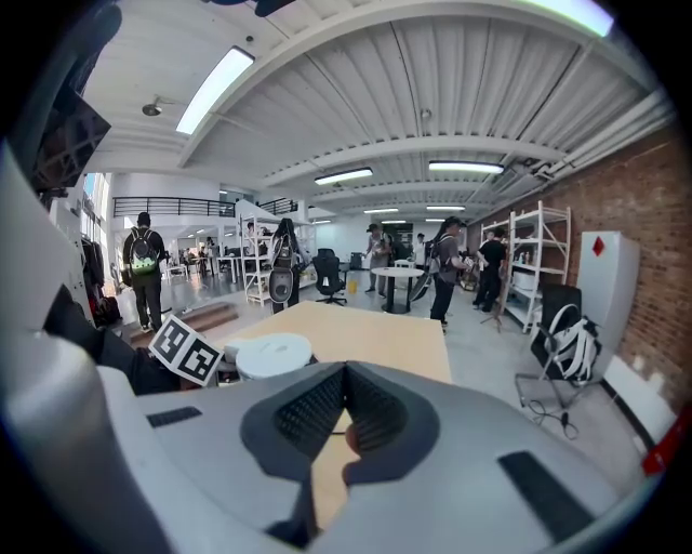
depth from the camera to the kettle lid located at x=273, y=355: 0.8 ft
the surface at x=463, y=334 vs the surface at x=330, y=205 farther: the surface at x=330, y=205
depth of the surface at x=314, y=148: 7.5 ft
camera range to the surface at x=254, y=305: 10.3 ft
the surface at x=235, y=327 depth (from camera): 7.4 ft
